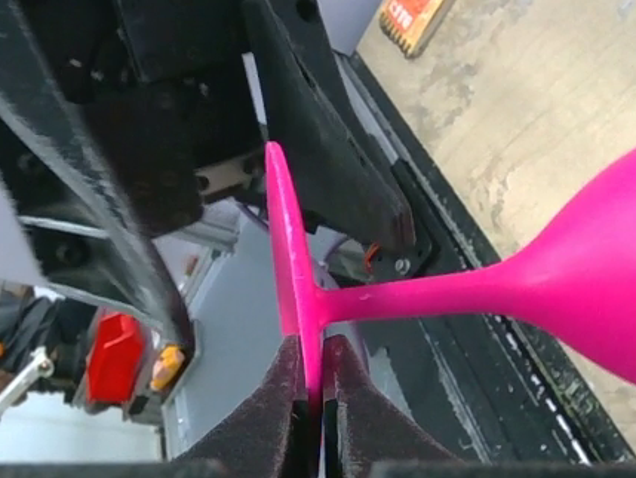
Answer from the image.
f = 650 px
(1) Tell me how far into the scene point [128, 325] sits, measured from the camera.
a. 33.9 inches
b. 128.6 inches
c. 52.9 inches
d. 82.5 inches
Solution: c
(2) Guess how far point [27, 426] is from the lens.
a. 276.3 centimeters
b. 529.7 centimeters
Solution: a
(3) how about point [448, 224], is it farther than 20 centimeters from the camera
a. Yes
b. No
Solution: a
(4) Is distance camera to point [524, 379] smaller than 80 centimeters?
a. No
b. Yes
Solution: b
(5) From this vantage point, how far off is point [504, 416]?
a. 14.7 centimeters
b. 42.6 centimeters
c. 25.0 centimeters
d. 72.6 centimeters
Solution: b
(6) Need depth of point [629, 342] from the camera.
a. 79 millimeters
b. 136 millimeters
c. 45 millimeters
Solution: b
